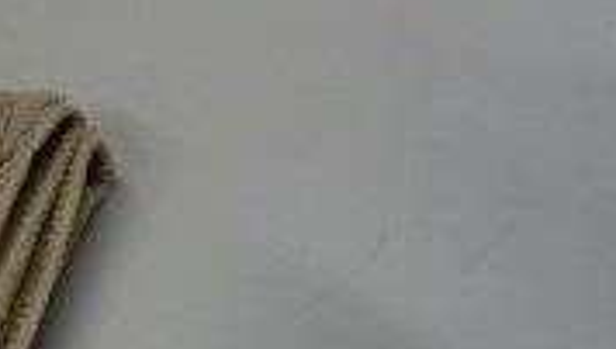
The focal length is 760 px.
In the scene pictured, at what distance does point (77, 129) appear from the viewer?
175 millimetres

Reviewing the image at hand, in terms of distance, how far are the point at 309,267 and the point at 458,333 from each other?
0.03 metres

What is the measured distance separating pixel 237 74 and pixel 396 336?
0.288 feet

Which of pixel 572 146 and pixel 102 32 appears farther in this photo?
pixel 102 32

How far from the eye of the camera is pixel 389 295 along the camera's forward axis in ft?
0.50

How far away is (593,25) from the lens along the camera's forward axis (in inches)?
7.39

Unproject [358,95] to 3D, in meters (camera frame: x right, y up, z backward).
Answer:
(0.012, 0.020, -0.189)

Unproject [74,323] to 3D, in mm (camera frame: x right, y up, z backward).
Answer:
(-52, -33, -163)

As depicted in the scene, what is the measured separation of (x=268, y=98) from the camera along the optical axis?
19.4 cm

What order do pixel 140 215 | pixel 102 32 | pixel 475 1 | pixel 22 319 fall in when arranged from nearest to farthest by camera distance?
1. pixel 22 319
2. pixel 140 215
3. pixel 475 1
4. pixel 102 32

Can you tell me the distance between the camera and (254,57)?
205 mm

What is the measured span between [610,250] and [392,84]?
6.6 centimetres

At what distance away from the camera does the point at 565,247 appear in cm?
15.2

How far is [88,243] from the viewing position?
0.18m

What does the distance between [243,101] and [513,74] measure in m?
0.07

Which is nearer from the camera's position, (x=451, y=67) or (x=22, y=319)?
(x=22, y=319)

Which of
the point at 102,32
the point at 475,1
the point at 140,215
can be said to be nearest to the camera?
the point at 140,215

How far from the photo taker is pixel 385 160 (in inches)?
6.87

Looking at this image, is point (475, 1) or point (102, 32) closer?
point (475, 1)

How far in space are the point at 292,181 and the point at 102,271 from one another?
4.9cm

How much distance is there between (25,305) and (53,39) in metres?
0.10

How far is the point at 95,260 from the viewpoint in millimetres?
173

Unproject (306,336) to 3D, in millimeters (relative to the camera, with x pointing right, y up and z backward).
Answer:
(0, -33, -150)
